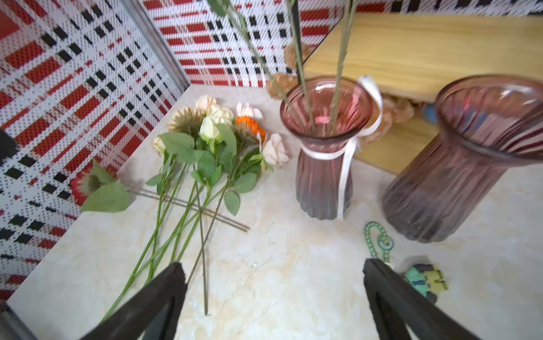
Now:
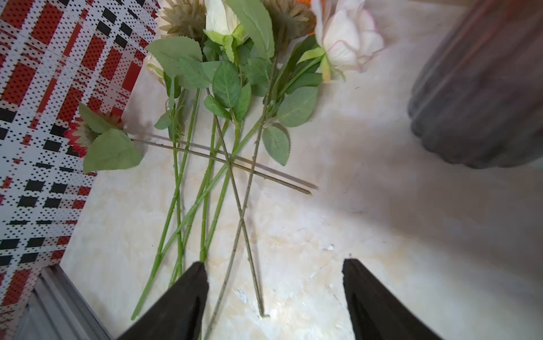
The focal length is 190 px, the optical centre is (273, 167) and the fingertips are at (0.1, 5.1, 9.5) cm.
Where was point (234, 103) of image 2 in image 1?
[209, 175]
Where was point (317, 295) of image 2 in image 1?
[243, 296]
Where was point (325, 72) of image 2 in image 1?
[263, 166]
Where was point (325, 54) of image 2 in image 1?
[263, 158]
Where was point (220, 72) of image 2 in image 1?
[204, 157]
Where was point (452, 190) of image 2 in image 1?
[314, 231]
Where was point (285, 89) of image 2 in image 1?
[241, 172]
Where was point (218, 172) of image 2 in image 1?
[190, 218]
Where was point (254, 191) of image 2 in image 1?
[213, 231]
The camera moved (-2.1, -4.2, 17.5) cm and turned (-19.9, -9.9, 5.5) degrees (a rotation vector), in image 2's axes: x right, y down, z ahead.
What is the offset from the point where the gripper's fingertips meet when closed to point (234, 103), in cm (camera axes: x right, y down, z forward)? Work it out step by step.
In image 1: (209, 175)
Lens distortion: small, but non-square pixels can throw off triangulation
Depth ≈ 27.3 cm
Right of the camera ≈ -5.6 cm
Down from the camera ≈ -8.5 cm
Offset = (right, down, depth) - fingertips = (-5.6, -8.5, 27.3) - (0.1, 5.1, 9.5) = (-5.7, -13.6, 17.8) cm
Would closing now pinch that exact spot? no
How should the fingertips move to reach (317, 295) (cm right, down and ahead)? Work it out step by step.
In image 1: (243, 296)
Lens distortion: small
Corrected for the turn = (243, 296) rotated by (19.9, 9.9, -5.5) degrees = (286, 215)
Disparity in y = 215 - 295 = -80 px
Pixels from centre = 215 - 167 = 48 px
Depth = (focal length · move down - pixels from centre · move ahead) / disparity = (190 · (-4.2) - 48 · 17.5) / (-80) = (-798 - 840) / (-80) = -1638 / (-80) = 20.5 cm
Right of the camera ≈ 4.8 cm
Down from the camera ≈ 12.9 cm
Offset = (right, down, depth) - fingertips = (4.8, 12.9, 20.5) - (0.1, 5.1, 9.5) = (4.7, 7.8, 11.0) cm
Would closing now pinch that exact spot? no
